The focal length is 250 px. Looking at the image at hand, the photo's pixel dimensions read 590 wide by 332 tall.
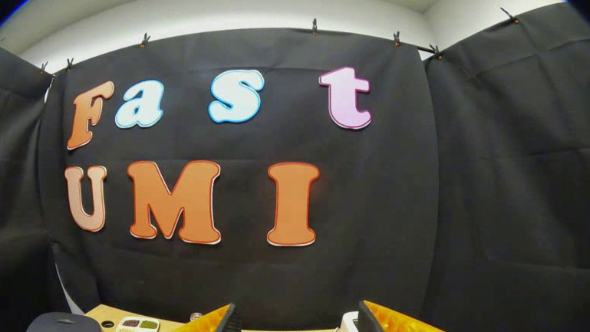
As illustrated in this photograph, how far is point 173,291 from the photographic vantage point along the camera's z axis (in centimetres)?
73.9

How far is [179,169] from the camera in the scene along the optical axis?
79.0 centimetres

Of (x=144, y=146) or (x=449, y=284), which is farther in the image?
(x=144, y=146)

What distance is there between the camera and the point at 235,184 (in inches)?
31.30

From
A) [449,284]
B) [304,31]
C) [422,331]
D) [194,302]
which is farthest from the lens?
[304,31]

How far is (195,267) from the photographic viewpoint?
0.757 meters

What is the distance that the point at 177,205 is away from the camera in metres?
0.773

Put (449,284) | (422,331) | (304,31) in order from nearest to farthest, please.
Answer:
1. (422,331)
2. (449,284)
3. (304,31)

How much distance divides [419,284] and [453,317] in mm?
230

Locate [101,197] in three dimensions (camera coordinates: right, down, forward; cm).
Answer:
(-78.4, 10.9, 76.5)

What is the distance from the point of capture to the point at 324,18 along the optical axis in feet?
3.140

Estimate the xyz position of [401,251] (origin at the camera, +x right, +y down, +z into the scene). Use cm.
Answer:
(39.6, 34.7, 79.3)

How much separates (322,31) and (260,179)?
0.749 metres

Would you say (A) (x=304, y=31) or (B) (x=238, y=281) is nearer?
(B) (x=238, y=281)

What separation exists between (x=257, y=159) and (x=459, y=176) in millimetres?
716

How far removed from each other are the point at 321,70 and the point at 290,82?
137 millimetres

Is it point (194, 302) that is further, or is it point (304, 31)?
point (304, 31)

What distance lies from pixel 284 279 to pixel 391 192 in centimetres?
51.4

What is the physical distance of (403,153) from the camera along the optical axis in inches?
33.14

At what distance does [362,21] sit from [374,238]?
1.118 meters

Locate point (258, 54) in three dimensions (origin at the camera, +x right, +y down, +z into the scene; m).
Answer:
(-0.140, -0.502, 0.866)

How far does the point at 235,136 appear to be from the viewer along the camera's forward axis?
815 millimetres

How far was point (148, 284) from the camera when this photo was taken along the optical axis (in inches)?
28.96
